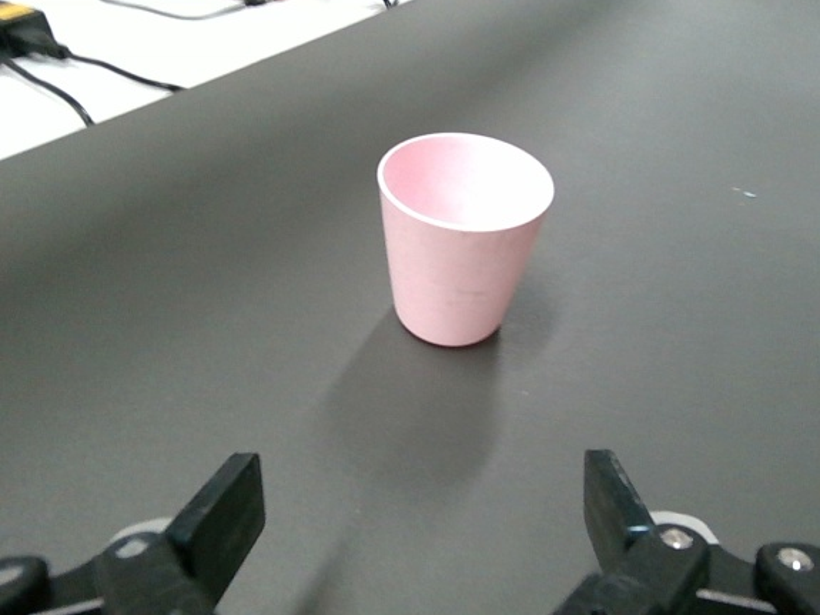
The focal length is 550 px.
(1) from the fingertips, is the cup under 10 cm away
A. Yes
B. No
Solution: B.
